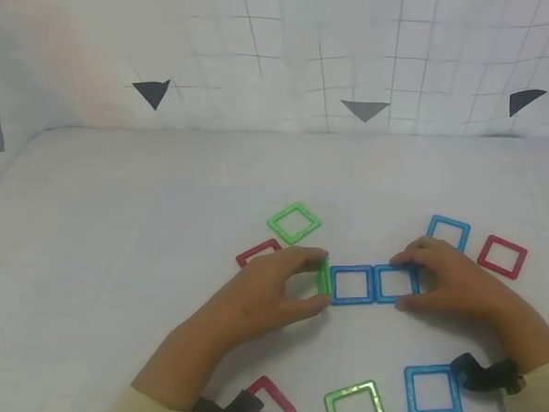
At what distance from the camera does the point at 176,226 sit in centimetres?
67.8

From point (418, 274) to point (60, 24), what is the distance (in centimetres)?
56.0

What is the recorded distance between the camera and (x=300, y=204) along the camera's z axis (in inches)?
25.06

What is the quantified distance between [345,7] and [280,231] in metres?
0.332

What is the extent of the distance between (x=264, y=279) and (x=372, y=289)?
6.10 inches

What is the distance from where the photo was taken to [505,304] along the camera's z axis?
426 millimetres

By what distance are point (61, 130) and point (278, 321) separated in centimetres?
53.9

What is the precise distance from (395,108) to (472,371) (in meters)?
0.422

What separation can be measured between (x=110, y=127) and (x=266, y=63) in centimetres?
30.0

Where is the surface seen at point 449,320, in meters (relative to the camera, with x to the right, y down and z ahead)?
(0.190, 0.140, 0.473)

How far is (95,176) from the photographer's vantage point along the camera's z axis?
0.740m

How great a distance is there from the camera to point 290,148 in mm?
741

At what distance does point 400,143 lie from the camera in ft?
2.359

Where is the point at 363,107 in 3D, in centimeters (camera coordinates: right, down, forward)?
(13.8, -17.1, 67.8)

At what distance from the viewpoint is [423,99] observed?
0.643m

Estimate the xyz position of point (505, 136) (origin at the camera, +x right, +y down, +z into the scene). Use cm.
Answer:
(39.5, -13.0, 69.2)

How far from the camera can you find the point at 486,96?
62.8 cm

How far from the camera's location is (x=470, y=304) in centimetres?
44.1
